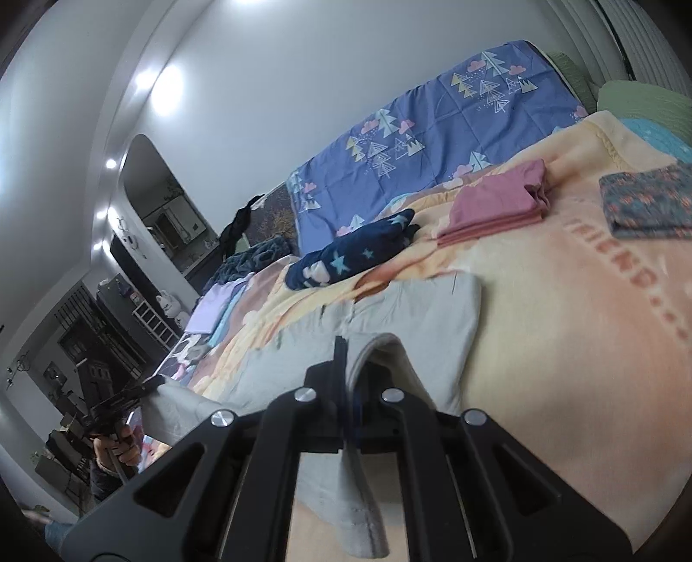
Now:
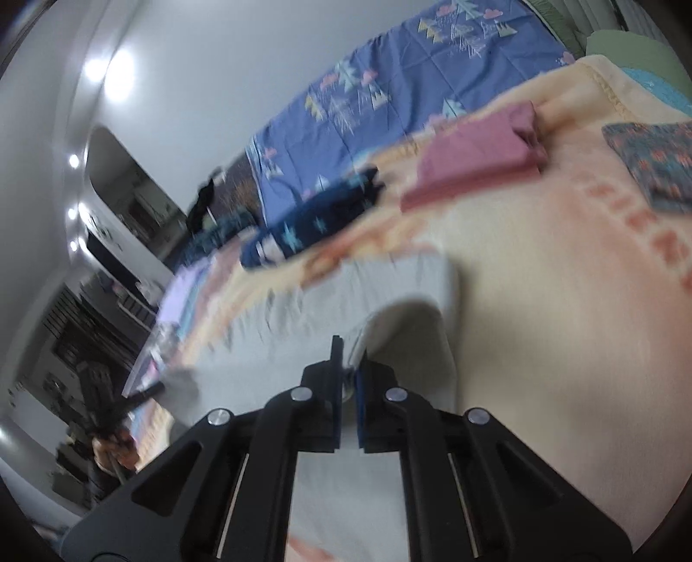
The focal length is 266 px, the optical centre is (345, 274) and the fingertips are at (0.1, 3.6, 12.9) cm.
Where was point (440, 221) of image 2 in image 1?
[468, 252]
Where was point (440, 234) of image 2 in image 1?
[467, 261]
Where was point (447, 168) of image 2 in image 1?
[473, 214]
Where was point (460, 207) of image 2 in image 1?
[482, 242]
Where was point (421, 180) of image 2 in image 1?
[453, 223]
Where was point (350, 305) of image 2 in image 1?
[399, 313]
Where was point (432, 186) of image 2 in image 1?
[461, 228]
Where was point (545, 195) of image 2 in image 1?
[543, 235]
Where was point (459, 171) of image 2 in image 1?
[483, 217]
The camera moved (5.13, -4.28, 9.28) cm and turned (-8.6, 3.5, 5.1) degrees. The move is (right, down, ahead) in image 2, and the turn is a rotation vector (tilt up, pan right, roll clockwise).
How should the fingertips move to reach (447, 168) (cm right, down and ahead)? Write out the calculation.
Same point in image 1: (473, 214)
Lens distortion: too large to triangulate
Depth by eye ≈ 29.4 cm
Right of the camera ≈ 12.7 cm
Down from the camera ≈ -13.2 cm
From the fingertips = (right, down, depth) − fingertips = (12.7, -13.2, 29.4) − (0.1, 3.6, 12.9) = (12.6, -16.8, 16.5) cm
Between the fingers? no
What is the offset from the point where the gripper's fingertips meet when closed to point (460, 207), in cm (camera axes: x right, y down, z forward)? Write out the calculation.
Same point in image 1: (482, 242)
Lens distortion: too large to triangulate
Depth by eye ≈ 25.6 cm
Right of the camera ≈ 12.2 cm
Down from the camera ≈ -7.0 cm
From the fingertips = (right, down, depth) − fingertips = (12.2, -7.0, 25.6) − (0.1, 3.6, 12.9) = (12.1, -10.6, 12.7) cm
Between the fingers? no
